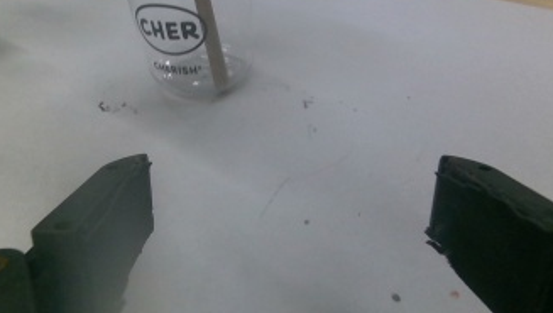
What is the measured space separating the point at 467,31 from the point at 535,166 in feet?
0.469

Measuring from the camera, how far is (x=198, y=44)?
8.00 inches

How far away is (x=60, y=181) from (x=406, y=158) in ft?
0.600

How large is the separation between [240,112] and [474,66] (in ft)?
0.527

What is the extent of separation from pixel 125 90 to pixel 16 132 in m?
0.072

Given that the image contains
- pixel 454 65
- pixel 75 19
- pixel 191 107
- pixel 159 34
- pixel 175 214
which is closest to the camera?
pixel 175 214

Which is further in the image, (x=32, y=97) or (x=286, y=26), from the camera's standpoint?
(x=286, y=26)

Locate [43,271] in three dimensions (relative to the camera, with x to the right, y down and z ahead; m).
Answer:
(-0.041, 0.020, 0.062)

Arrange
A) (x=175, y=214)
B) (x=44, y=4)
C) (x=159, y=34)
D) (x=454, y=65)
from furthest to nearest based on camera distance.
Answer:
(x=44, y=4)
(x=454, y=65)
(x=159, y=34)
(x=175, y=214)

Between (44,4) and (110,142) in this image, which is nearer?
(110,142)

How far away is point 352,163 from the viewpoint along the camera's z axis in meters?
0.192

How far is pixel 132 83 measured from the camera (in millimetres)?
253

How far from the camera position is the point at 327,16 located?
0.316 m

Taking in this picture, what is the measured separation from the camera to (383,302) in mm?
141

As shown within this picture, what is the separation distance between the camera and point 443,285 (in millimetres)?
145

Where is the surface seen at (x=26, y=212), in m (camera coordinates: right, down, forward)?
(-0.124, 0.028, 0.176)

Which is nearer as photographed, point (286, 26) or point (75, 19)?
point (286, 26)

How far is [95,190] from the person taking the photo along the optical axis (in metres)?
0.075

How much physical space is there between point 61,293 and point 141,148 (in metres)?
0.150

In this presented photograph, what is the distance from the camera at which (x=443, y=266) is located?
15.1 centimetres

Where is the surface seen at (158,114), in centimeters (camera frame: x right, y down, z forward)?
(-7.4, -2.7, 22.7)

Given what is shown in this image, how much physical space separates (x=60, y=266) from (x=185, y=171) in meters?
0.131

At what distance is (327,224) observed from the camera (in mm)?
167
